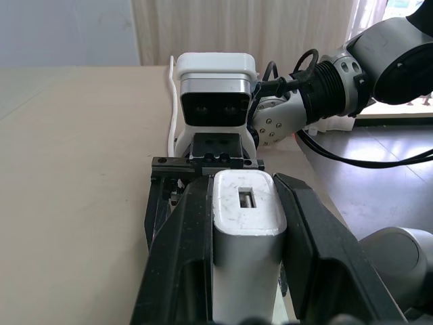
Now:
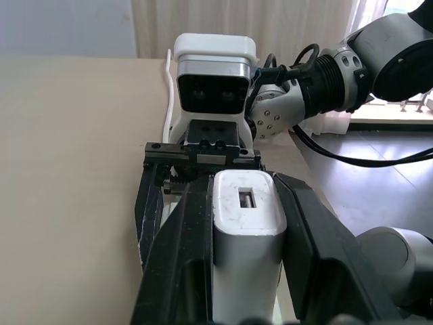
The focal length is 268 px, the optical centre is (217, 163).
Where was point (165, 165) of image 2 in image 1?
[172, 179]
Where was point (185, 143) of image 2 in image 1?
[191, 157]
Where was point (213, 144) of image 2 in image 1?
[217, 157]
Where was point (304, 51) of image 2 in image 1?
[304, 56]
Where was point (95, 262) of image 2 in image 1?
[107, 275]
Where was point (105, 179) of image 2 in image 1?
[114, 191]
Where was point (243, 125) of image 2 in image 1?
[246, 136]
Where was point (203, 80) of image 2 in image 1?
[207, 95]
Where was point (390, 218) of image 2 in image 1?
[400, 215]
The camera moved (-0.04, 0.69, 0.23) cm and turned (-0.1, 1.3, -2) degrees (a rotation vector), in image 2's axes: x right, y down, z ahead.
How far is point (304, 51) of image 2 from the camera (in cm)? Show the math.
Match in image 1: (304, 56)
Lens distortion: small
With the camera's turn undone = (304, 56) rotated by (0.1, -1.3, 2) degrees = (301, 59)
Shift in y = 59 - 51 = 8 px, too small to triangulate
Estimated depth ≈ 28.8 cm
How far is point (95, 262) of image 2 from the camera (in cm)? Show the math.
Match in image 1: (107, 275)
Lens distortion: small
With the camera's turn undone = (107, 275) rotated by (0.1, -1.3, 2) degrees = (96, 271)
Shift in y = 271 - 262 = 9 px, too small to triangulate
Estimated depth ≈ 16.5 cm
